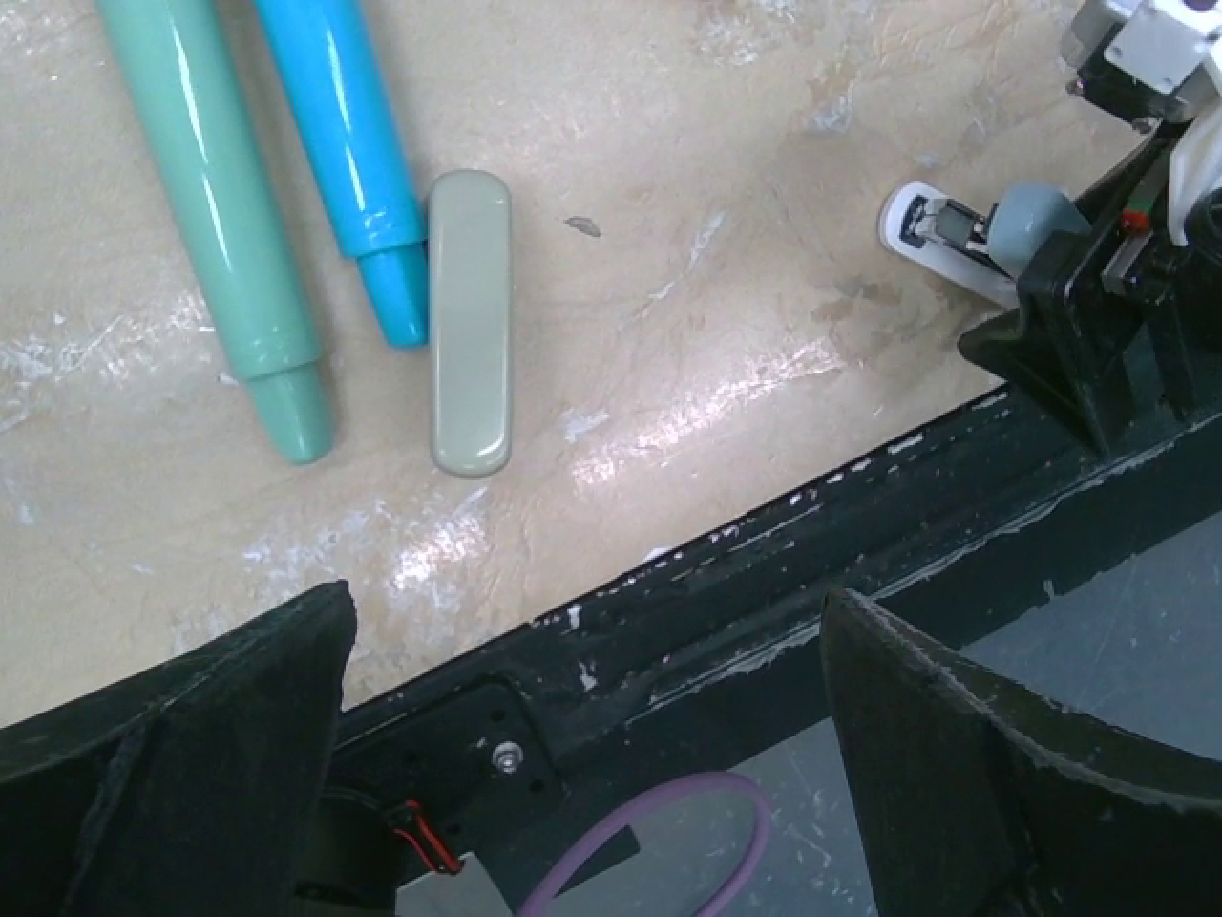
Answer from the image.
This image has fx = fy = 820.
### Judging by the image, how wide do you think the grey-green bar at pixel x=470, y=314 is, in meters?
0.027 meters.

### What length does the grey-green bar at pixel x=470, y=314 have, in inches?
4.1 inches.

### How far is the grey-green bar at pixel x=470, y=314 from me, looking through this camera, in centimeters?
27.6 centimeters.

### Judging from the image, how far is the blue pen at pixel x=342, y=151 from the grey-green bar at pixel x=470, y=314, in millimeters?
67 millimeters.

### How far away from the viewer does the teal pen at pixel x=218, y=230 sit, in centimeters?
26.8 centimeters.

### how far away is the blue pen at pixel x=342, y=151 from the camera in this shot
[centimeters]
27.0 centimeters.

